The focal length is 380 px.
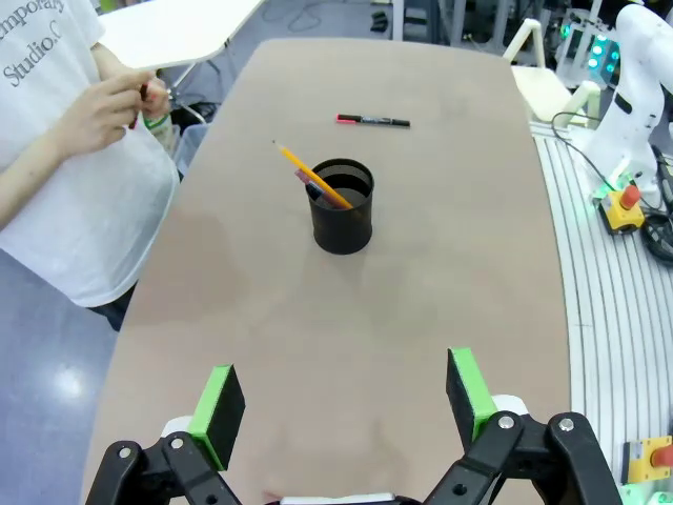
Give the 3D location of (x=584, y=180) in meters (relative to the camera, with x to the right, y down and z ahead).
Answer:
(0.567, -0.182, 0.740)

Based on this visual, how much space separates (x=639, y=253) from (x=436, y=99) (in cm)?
54.9

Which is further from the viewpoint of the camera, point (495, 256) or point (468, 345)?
point (495, 256)

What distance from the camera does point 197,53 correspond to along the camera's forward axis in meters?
0.832

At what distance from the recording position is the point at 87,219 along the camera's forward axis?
0.522 meters

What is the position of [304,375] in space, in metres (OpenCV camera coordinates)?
(-0.039, 0.137, 0.438)

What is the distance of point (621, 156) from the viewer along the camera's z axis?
648 millimetres

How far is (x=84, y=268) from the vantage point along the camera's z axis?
56.4 cm

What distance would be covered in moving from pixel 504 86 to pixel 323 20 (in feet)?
9.166

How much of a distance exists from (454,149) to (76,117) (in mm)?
575

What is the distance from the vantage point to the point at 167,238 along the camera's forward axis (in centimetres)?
54.6

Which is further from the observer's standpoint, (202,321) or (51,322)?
(51,322)

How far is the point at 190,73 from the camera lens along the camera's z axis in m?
2.551

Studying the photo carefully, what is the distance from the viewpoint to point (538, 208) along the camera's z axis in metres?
0.540

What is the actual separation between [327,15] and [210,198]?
312.5cm

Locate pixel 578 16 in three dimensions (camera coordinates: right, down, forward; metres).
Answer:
(1.669, -1.681, 1.870)

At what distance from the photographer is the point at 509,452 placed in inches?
3.32

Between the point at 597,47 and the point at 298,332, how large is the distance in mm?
3125

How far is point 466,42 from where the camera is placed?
7.516ft

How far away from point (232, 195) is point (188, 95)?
2287 millimetres

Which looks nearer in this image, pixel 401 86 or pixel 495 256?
pixel 495 256

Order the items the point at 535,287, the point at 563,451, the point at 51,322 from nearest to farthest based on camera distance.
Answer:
the point at 563,451
the point at 535,287
the point at 51,322

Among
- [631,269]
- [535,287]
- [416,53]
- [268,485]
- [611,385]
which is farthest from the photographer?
[416,53]
